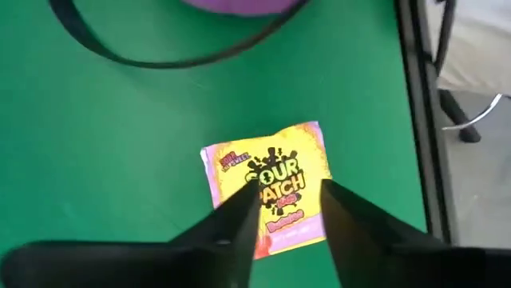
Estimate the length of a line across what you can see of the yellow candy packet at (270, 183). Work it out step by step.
True span ≈ 7.5 cm
Edge pixels: (259, 137), (286, 251)
Span in pixels = √((286 - 259)² + (251 - 137)²) = 117 px
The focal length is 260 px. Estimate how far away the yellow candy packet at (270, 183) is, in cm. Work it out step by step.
Depth = focal length · true span / span in pixels = 260 · 7.5 / 117 = 16.7 cm
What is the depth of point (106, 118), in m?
0.161
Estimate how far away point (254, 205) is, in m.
0.083
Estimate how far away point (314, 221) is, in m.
0.168
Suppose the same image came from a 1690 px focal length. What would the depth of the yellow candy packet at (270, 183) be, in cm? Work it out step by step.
Depth = focal length · true span / span in pixels = 1690 · 7.5 / 117 = 108.3 cm
